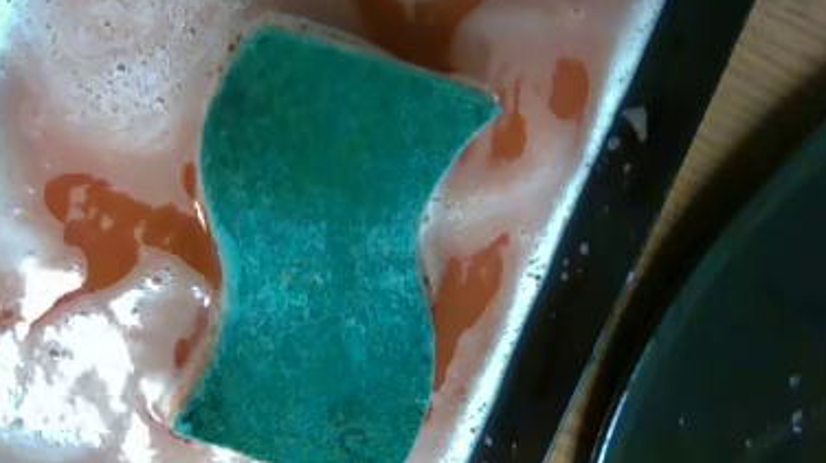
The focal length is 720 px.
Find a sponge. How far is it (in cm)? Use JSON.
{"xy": [328, 275], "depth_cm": 18.1}
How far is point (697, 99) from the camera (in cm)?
18.5
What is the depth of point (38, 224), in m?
0.202
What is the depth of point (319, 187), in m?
0.177
